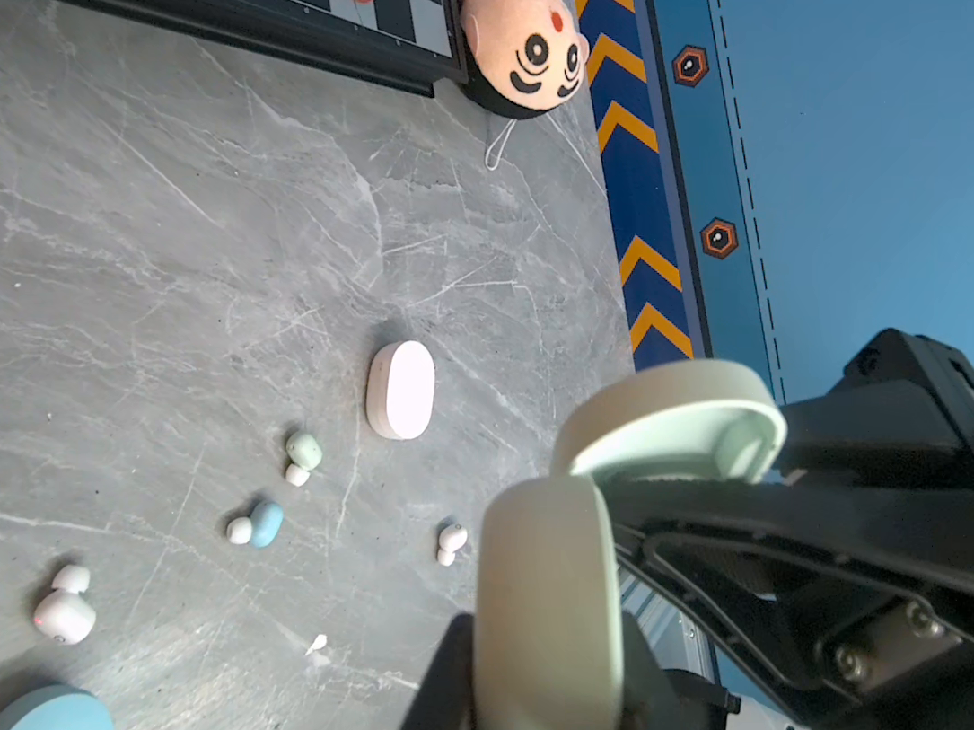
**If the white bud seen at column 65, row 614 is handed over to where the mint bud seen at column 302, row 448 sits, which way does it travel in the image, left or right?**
right

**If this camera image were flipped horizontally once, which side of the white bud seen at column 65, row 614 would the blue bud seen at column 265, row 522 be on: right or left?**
left

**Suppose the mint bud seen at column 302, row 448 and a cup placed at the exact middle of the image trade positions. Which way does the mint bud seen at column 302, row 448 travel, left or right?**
right

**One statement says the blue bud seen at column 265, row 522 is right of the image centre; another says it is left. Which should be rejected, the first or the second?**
the first

